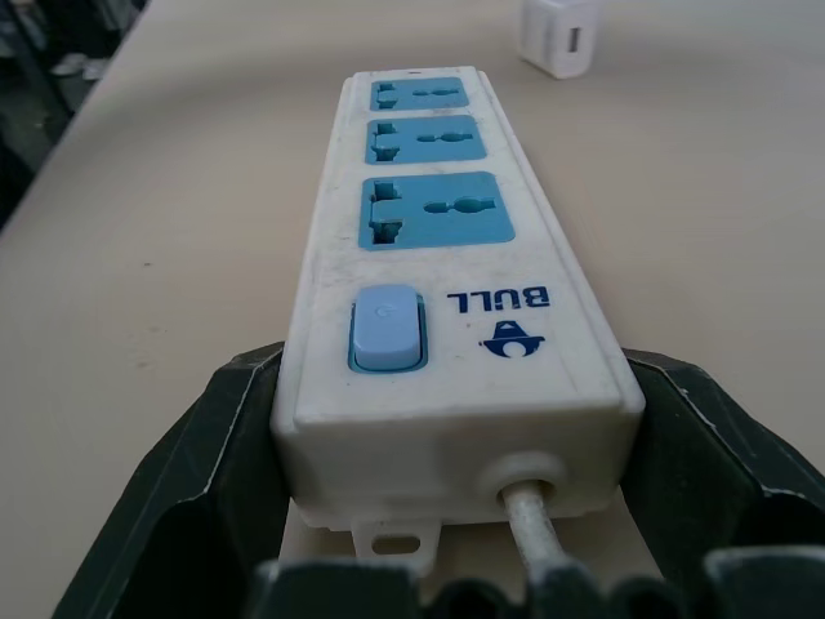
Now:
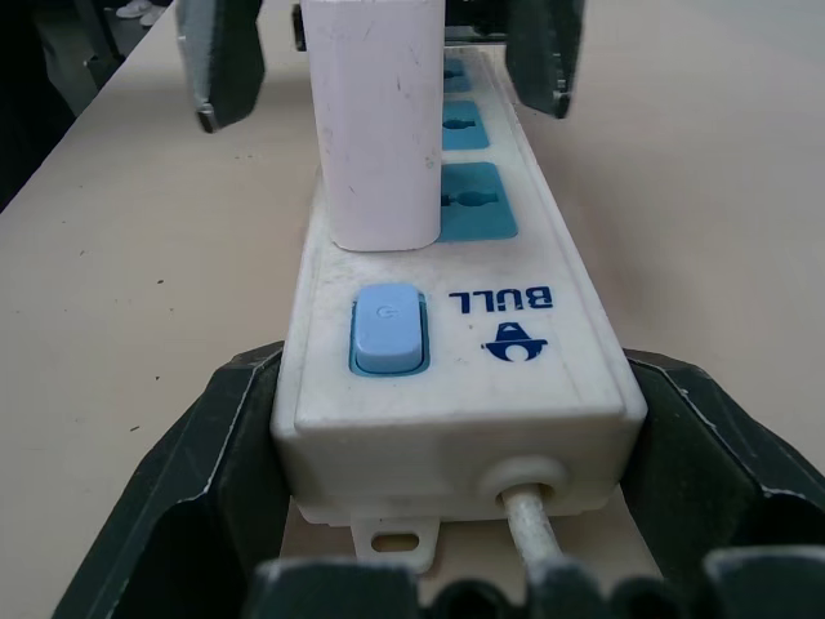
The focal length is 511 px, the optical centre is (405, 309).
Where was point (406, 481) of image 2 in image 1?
moved
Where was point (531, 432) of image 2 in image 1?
moved
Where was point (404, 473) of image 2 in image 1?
moved
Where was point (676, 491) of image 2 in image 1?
on the gripper
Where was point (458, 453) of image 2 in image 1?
moved
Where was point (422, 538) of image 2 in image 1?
on the gripper
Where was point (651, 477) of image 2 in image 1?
on the gripper
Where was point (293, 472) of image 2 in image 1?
on the gripper
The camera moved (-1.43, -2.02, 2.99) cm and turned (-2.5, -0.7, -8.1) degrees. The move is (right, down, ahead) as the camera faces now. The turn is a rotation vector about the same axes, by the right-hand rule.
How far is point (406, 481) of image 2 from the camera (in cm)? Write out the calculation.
Same point in image 1: it moved, so can't triangulate
Depth: about 7.8 cm
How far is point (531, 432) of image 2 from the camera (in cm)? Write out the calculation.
Same point in image 1: it moved, so can't triangulate
Depth: about 7.3 cm
